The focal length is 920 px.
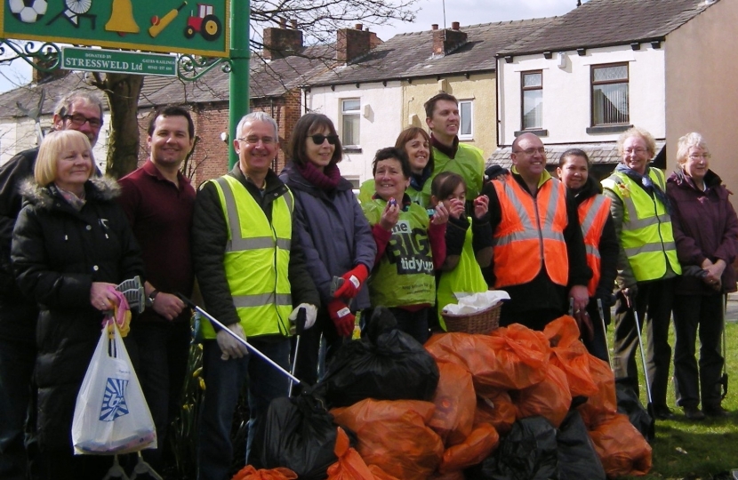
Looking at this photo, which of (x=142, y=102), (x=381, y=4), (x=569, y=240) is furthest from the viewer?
(x=142, y=102)

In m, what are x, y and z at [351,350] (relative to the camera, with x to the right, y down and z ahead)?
(-0.08, 0.54, 4.51)

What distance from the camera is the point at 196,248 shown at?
171 inches

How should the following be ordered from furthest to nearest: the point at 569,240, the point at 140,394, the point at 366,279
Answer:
the point at 569,240 → the point at 366,279 → the point at 140,394

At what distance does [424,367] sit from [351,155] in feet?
84.1

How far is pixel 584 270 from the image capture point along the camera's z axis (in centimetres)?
604

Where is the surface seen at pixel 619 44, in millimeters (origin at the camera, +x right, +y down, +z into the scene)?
(6377, -4973, 23547)

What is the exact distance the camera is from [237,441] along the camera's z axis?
505cm

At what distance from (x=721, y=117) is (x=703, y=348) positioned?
20734 millimetres

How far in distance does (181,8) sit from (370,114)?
23499 millimetres

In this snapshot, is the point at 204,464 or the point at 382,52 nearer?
the point at 204,464

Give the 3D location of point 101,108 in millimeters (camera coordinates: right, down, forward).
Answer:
(-1321, -653, 4570)

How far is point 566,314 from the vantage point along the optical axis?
6109mm

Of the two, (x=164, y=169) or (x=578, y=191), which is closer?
(x=164, y=169)

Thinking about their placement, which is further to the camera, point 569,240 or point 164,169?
point 569,240

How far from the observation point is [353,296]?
4.77 metres

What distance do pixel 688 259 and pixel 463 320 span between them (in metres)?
2.40

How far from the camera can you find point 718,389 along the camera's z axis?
6891 millimetres

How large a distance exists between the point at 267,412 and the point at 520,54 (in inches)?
873

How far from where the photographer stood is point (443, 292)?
18.3 ft

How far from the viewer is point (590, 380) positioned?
17.0ft

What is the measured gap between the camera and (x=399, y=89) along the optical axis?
2842 cm

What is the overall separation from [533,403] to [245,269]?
5.53 ft
